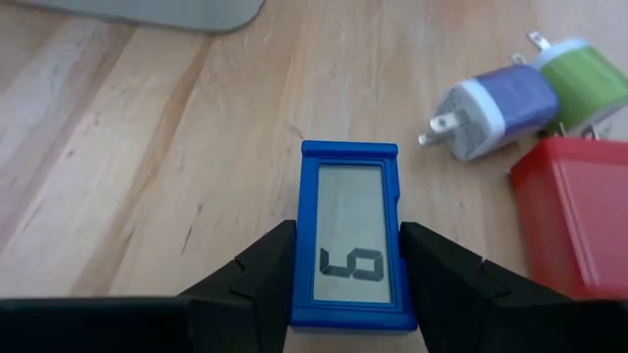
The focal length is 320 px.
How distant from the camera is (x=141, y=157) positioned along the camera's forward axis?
15.4 centimetres

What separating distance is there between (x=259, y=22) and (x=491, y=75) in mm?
146

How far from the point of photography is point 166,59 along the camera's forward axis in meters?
0.19

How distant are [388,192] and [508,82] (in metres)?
0.08

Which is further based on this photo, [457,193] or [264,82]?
[264,82]

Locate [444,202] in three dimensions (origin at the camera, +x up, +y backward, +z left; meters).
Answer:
(-0.010, -0.142, -0.058)

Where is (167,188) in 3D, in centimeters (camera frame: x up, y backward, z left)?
(-0.4, -14.5, 6.8)

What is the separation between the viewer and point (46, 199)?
0.467ft

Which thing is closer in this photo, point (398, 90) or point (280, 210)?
point (280, 210)

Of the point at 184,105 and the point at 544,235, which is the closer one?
the point at 544,235

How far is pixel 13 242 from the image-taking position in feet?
0.43

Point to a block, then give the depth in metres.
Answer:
[579, 212], 0.106 metres

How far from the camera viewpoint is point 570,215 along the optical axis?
10.6cm

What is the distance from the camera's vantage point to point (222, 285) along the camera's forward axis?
62 millimetres

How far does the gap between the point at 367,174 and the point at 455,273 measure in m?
0.05

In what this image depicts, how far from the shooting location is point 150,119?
0.17 meters

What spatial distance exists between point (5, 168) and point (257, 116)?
0.401ft

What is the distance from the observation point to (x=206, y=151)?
0.511ft
